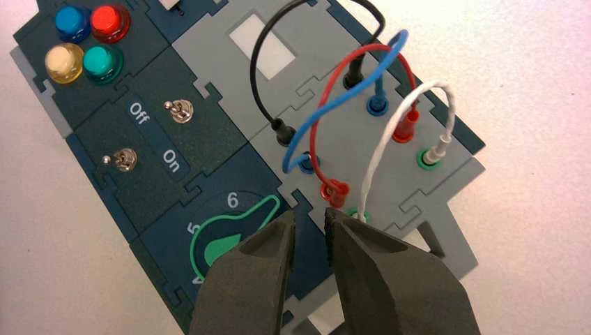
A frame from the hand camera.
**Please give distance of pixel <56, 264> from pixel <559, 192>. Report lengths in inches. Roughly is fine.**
~18 in.

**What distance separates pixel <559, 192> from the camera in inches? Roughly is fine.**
~9 in.

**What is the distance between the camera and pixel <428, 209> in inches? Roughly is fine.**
~6 in.

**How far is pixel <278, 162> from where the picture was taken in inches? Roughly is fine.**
~7 in.

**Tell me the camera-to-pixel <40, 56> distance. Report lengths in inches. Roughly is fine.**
~9 in.

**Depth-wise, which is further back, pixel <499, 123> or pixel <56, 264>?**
Pixel <56, 264>.

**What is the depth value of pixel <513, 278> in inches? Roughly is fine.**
~9 in.

